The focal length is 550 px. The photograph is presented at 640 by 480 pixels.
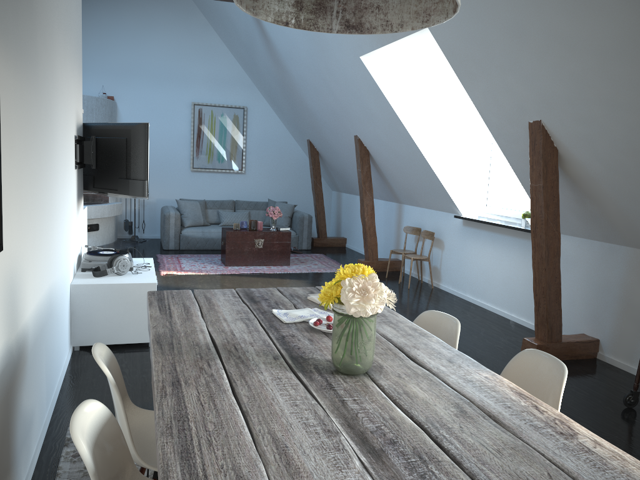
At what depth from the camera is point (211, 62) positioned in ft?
31.8

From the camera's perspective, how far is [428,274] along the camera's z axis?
23.6ft

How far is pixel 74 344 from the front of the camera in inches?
161

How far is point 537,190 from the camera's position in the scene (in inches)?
166

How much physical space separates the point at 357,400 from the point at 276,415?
0.26 meters

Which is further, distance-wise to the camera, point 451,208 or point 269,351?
point 451,208

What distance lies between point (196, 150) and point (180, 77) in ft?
4.15

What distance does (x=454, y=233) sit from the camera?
6.61 metres

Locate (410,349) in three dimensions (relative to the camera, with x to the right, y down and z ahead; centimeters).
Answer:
(35, 42, 211)

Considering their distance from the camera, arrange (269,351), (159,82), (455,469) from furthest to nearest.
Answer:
1. (159,82)
2. (269,351)
3. (455,469)

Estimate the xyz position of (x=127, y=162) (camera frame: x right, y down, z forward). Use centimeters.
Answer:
(-162, -65, 465)

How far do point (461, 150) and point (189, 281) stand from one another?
3.51 meters

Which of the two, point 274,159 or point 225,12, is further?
point 274,159

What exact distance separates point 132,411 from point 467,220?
473cm

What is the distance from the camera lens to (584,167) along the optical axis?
13.3 ft

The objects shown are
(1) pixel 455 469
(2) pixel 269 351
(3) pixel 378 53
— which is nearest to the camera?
(1) pixel 455 469

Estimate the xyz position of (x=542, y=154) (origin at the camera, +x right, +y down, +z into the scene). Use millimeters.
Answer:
(1649, -633, 4114)

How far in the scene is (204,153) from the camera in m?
9.85

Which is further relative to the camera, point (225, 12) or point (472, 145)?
point (225, 12)

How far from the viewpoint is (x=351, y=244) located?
32.0ft

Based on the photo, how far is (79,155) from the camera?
439cm

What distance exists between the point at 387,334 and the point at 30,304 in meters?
1.61

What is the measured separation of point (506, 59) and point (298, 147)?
6.72 meters
